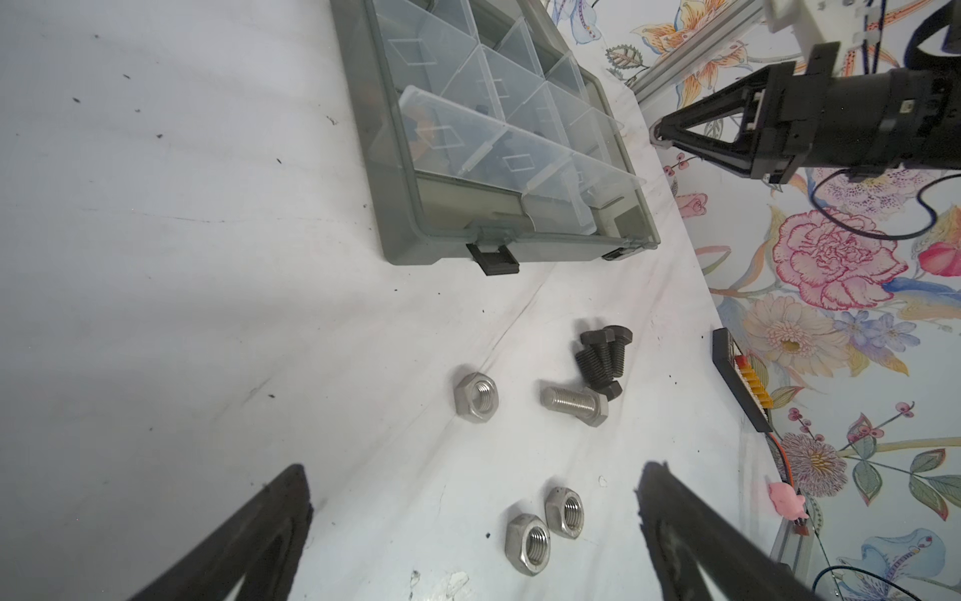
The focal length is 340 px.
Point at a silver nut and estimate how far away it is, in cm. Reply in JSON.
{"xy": [528, 535], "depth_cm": 19.3}
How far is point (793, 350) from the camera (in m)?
0.559
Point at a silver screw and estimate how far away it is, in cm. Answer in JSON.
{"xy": [585, 405], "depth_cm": 24.3}
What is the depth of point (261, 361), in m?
0.142
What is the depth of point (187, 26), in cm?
16.4
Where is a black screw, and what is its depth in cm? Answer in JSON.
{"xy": [622, 334], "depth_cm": 29.5}
